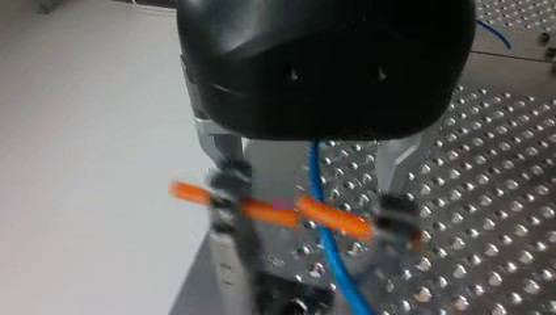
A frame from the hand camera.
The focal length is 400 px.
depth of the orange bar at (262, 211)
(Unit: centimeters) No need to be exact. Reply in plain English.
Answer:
The orange bar at (262, 211) is at a depth of 6 cm.
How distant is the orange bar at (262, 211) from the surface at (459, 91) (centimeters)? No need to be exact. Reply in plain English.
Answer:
Straight-line distance, the surface at (459, 91) to the orange bar at (262, 211): 34 cm.
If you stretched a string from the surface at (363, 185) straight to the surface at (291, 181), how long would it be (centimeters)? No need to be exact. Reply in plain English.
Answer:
The vector from the surface at (363, 185) to the surface at (291, 181) has a length of 5 cm.
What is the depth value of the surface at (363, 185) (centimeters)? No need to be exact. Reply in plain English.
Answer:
The camera is separated from the surface at (363, 185) by 28 cm.
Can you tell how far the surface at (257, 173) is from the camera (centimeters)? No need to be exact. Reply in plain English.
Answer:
Measured from the camera, the surface at (257, 173) is 29 cm away.
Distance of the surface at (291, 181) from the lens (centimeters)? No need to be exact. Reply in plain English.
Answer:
Looking through the camera, the surface at (291, 181) is about 28 cm away.
